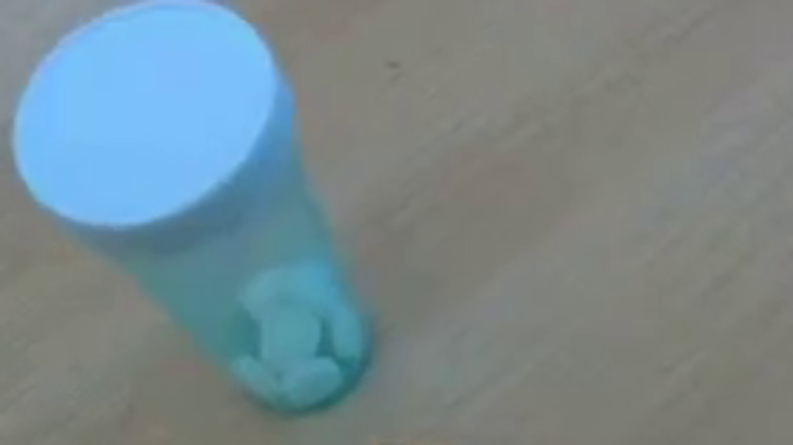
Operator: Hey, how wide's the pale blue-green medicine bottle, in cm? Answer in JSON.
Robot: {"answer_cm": 2.2}
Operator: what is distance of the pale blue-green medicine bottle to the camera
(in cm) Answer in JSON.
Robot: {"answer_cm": 8.2}
